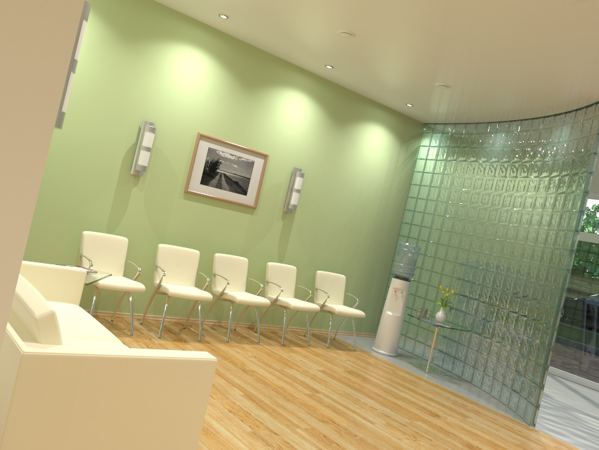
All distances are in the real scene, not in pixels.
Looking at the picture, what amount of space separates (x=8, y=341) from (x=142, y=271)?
4.03m

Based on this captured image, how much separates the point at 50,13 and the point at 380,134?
6.87m

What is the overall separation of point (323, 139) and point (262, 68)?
1.29 meters

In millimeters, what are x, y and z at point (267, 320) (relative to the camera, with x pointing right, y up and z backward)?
(-417, -1239, -7500)

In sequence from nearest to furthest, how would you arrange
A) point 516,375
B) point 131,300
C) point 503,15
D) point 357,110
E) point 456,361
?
point 503,15 → point 131,300 → point 516,375 → point 456,361 → point 357,110

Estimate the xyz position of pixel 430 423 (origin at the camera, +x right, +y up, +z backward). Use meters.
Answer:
(1.15, -1.74, -5.06)

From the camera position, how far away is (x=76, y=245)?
5.88 m

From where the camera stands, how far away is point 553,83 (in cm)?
561

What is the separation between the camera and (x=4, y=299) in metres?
1.72

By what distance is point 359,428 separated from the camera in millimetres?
4480

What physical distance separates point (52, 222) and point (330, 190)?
3.59m

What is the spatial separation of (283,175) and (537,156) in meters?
3.08

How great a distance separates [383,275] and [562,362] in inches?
130

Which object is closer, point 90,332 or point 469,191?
point 90,332

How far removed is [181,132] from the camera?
639 centimetres

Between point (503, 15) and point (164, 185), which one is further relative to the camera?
point (164, 185)

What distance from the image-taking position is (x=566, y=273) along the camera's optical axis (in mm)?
5738

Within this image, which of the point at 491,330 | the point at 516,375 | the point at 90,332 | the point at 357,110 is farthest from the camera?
the point at 357,110

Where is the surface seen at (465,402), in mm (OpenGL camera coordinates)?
(1762, -1874, -6097)

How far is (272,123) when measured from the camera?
7.10 meters

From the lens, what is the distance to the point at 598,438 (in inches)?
231

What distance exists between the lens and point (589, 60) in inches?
191

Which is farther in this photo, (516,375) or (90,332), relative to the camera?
(516,375)
